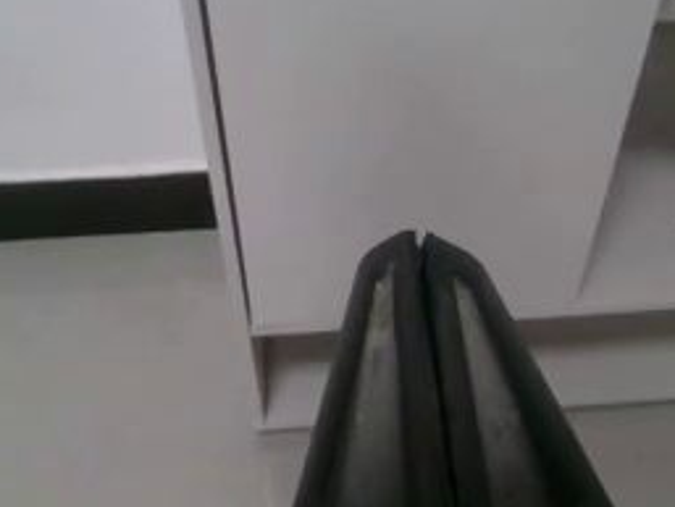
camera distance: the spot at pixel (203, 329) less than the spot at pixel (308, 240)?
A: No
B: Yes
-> A
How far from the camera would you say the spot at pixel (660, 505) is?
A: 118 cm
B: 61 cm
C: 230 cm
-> B
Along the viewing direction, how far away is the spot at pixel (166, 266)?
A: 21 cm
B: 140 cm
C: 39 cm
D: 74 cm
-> D
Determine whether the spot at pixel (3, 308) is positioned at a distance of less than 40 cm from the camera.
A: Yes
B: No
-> B
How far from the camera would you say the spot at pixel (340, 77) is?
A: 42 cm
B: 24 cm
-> A
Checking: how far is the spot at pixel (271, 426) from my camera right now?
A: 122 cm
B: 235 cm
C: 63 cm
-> C
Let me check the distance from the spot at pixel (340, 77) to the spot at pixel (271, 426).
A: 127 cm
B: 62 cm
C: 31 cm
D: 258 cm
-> C
